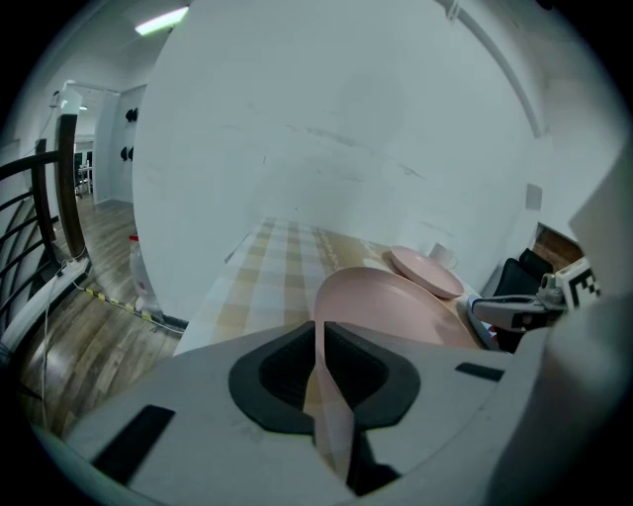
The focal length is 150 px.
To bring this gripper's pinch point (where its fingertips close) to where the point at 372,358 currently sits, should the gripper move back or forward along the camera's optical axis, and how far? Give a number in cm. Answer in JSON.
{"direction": "back", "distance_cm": 4.9}

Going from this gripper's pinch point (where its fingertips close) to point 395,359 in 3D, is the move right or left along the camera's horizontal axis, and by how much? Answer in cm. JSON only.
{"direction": "right", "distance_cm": 2.7}

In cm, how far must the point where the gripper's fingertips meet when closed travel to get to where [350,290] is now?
12.5

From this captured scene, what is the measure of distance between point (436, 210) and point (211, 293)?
74.4 centimetres

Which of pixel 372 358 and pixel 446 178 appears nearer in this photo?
pixel 372 358

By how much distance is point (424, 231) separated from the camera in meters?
0.548

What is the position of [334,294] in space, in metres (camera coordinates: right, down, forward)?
(0.021, 0.062, 0.208)

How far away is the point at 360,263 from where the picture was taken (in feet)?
1.144

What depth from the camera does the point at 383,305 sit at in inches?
8.94

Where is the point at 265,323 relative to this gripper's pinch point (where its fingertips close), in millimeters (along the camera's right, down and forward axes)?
(-67, 26, 38)

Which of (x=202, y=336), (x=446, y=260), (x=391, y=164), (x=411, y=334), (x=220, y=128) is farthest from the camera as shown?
(x=446, y=260)

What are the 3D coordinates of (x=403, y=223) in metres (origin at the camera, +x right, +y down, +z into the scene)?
(0.315, -0.104, 0.518)

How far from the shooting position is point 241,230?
451 mm

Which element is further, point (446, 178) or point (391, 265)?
point (446, 178)

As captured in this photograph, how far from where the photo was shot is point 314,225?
48.0 centimetres

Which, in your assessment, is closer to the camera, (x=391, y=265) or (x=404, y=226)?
(x=391, y=265)

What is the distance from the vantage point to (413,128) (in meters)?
0.361

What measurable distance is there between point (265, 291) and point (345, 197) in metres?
0.376

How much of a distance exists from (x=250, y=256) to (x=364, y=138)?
447 millimetres

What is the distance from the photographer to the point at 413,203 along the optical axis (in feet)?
1.593

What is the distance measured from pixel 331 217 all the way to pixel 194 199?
454 millimetres

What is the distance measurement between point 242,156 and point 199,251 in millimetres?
363

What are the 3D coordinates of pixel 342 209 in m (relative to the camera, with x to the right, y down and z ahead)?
(0.074, -0.136, 0.466)

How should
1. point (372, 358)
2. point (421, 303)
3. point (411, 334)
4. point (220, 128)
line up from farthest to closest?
point (220, 128) → point (421, 303) → point (411, 334) → point (372, 358)

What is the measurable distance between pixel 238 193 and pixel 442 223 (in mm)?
801

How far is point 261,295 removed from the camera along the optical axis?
18.3 cm

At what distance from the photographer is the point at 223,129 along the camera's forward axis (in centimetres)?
30.7
